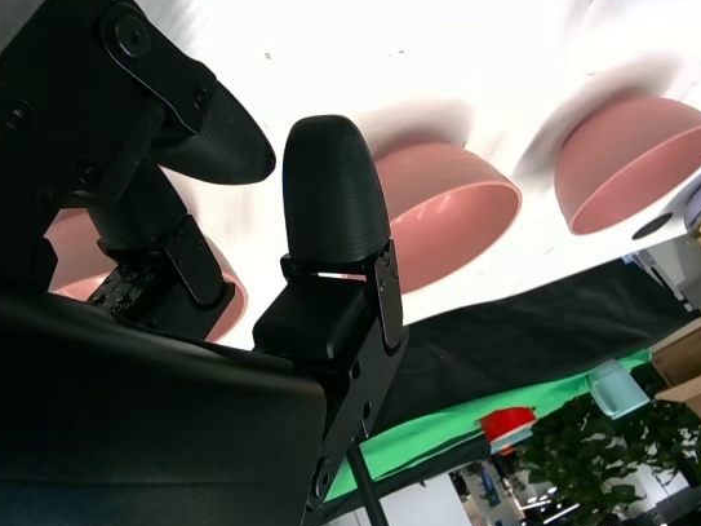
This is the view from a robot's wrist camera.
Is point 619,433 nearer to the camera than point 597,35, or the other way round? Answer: point 597,35
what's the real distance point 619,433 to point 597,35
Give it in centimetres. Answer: 386.7
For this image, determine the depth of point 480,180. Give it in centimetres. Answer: 30.2
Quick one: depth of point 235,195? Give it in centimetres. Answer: 30.7
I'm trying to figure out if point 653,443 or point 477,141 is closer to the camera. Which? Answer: point 477,141
